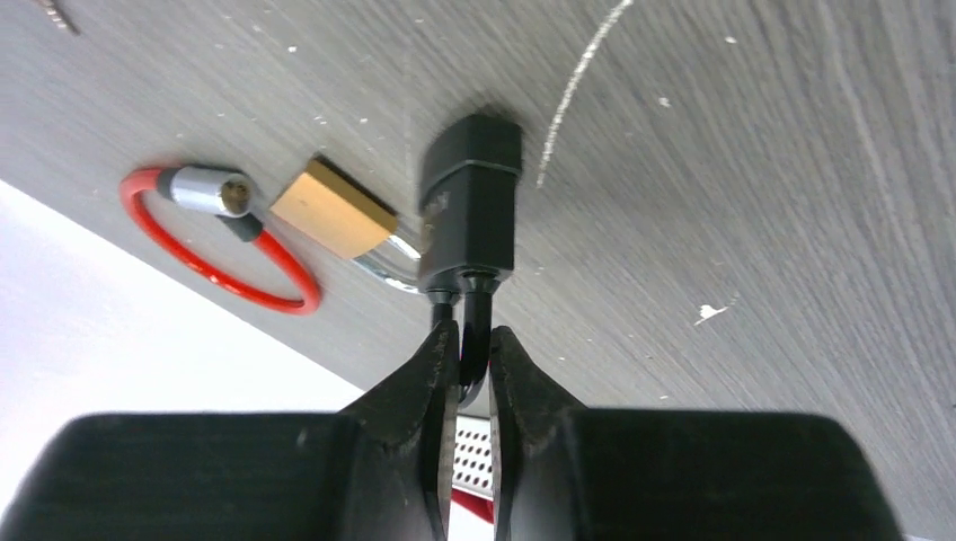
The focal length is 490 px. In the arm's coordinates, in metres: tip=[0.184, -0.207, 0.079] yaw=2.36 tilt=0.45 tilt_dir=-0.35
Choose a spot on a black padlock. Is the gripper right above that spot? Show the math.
Black padlock: pixel (472, 192)
Where the gripper would land: (543, 176)
Error right in the picture ≈ -0.012 m
Error up in the picture ≈ 0.026 m, ignoring height (the point only appears below the landing spot because of the viewpoint)
Picture right, in the arm's axes = (cos(yaw), sin(yaw)) = (cos(2.36), sin(2.36)) = (-0.710, 0.704)
Picture up, in the arm's axes = (-sin(yaw), cos(yaw)) = (-0.704, -0.710)
Move = error right · picture right + error up · picture up = -0.012 · (-0.710, 0.704) + 0.026 · (-0.704, -0.710) = (-0.010, -0.027) m
Target = tip + move = (0.184, -0.207) + (-0.010, -0.027) = (0.174, -0.234) m
Length of the move = √((-0.010)² + (-0.027)²) = 0.029 m
Lined up (within 0.02 m)? 0.029 ≥ 0.02, so no
